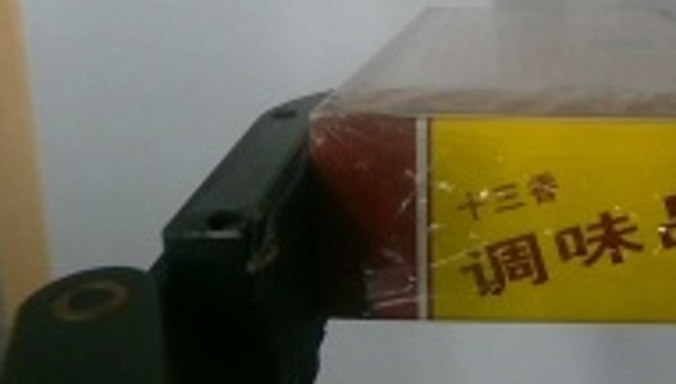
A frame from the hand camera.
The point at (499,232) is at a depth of 7cm.
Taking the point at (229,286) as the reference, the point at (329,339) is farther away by 21cm.
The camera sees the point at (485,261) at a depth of 7cm.
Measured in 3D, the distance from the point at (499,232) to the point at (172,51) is 21cm.
